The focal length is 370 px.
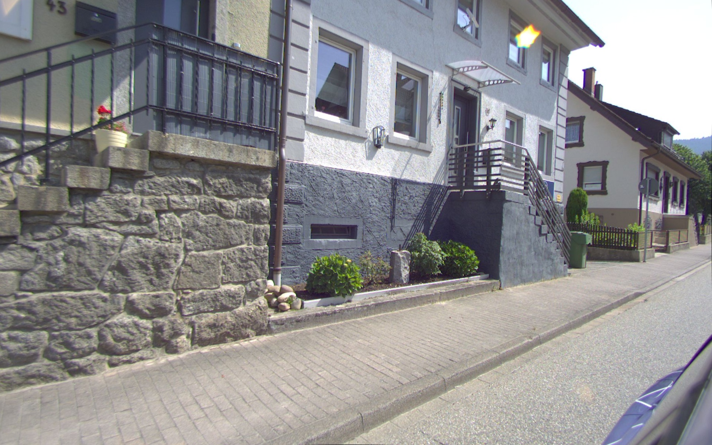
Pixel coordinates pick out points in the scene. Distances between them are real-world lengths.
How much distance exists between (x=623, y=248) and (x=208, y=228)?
15.4 metres

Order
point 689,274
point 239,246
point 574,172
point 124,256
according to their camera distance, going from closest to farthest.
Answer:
point 124,256 → point 239,246 → point 689,274 → point 574,172

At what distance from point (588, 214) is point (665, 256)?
3.09 metres

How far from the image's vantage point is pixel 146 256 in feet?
10.7

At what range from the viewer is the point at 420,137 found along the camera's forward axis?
769cm

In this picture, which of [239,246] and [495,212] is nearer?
[239,246]

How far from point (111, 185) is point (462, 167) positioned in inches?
252

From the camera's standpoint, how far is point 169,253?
132 inches

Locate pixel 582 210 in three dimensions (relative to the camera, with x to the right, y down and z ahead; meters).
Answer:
(9.76, -0.34, 15.56)

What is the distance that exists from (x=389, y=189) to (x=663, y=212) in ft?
67.9

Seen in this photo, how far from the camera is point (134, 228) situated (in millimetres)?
3209

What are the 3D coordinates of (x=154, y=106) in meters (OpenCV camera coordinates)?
(-1.68, -0.92, 3.14)

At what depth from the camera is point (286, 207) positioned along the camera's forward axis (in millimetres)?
5504

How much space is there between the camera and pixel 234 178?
3774 millimetres

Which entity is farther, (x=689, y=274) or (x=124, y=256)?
(x=689, y=274)

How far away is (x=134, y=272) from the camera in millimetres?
3195

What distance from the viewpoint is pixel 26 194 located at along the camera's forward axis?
2.72 m

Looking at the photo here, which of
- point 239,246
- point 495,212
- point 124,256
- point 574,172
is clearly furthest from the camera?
point 574,172

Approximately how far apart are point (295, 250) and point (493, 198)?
4.12 m

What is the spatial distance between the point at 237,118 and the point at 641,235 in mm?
15255

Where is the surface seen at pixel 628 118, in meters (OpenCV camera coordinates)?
(14.41, -5.00, 19.16)

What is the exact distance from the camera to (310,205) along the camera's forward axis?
227 inches
